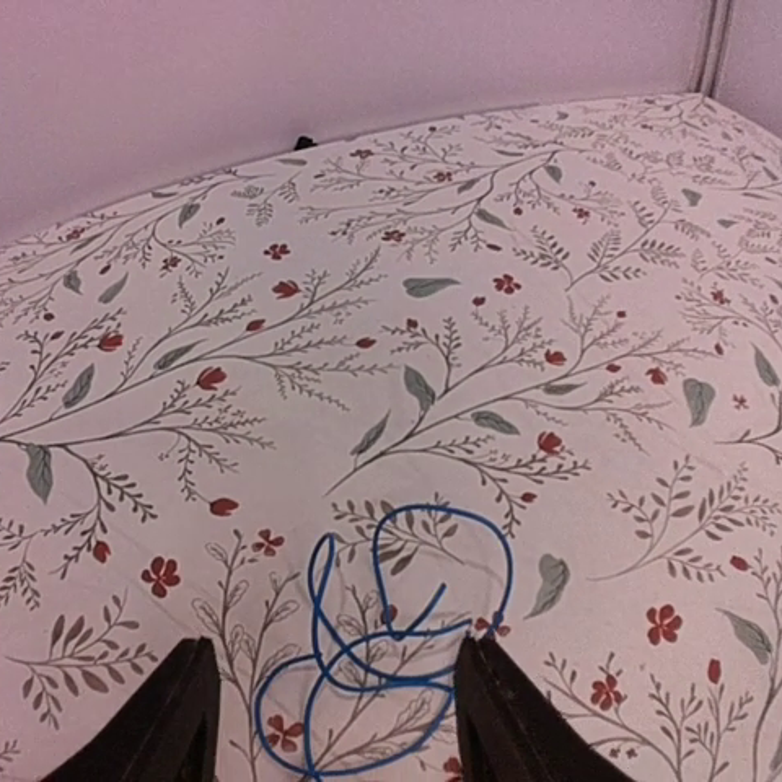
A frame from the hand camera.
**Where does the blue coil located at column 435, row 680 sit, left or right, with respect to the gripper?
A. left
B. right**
B.

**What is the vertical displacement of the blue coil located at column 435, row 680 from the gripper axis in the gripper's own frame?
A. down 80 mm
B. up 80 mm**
A.

